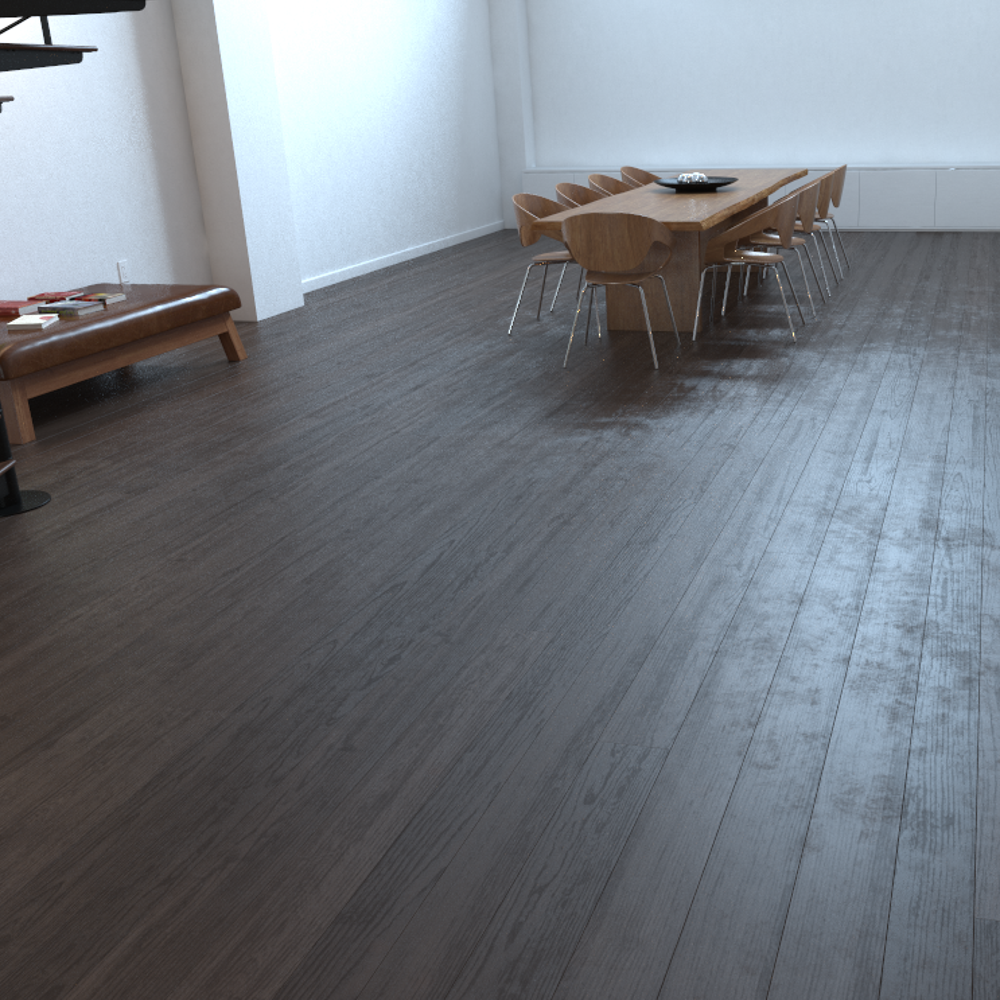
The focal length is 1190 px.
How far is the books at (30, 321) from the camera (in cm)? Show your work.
Edge pixels: (7, 323), (58, 320)
Real span ≈ 24.7 cm
Span in pixels = √((58 − 7)² + (323 − 320)²) = 51 px
Distance = focal length × real span / span in pixels = 1190 × 24.7 / 51 = 576.3 cm
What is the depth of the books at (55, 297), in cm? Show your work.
Edge pixels: (28, 298), (80, 295)
Real span ≈ 27.9 cm
Span in pixels = √((80 − 28)² + (298 − 295)²) = 52 px
Distance = focal length × real span / span in pixels = 1190 × 27.9 / 52 = 638.5 cm
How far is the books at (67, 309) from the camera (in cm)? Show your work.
Edge pixels: (38, 310), (104, 306)
Real span ≈ 33.5 cm
Span in pixels = √((104 − 38)² + (310 − 306)²) = 66 px
Distance = focal length × real span / span in pixels = 1190 × 33.5 / 66 = 604.0 cm
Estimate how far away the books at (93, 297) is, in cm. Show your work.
Edge pixels: (67, 299), (126, 296)
Real span ≈ 31.0 cm
Span in pixels = √((126 − 67)² + (299 − 296)²) = 59 px
Distance = focal length × real span / span in pixels = 1190 × 31.0 / 59 = 625.3 cm
